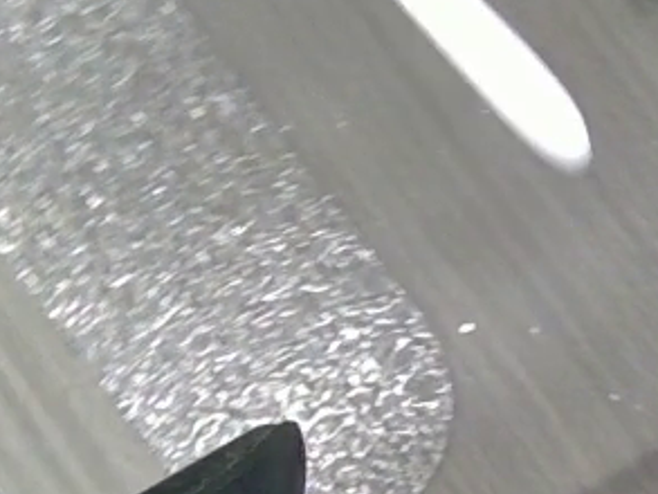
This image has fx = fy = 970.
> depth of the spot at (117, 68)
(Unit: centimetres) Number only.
44.2
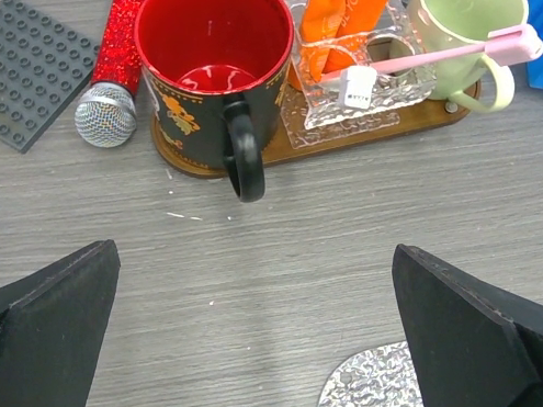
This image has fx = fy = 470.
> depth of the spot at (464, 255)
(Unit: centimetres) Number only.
40.9
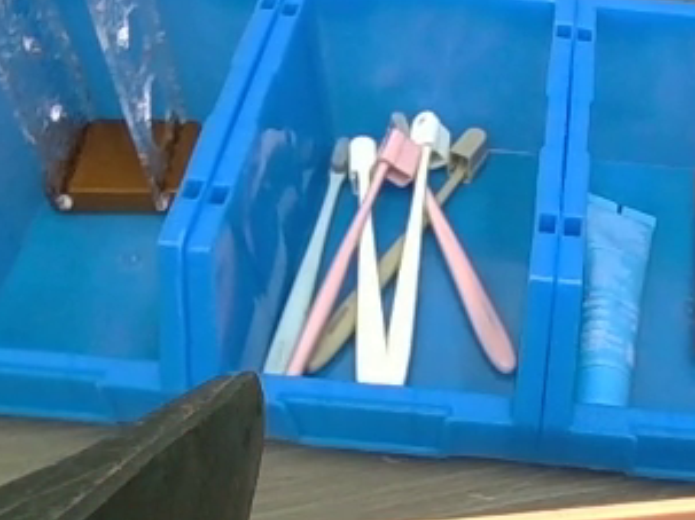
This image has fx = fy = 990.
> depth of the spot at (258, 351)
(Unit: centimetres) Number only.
49.1
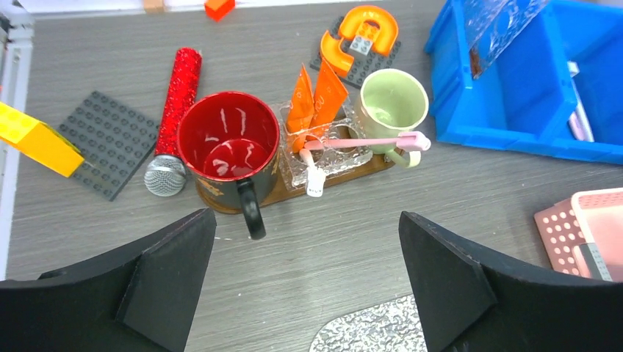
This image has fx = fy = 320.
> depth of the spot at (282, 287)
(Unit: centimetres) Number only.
40.7
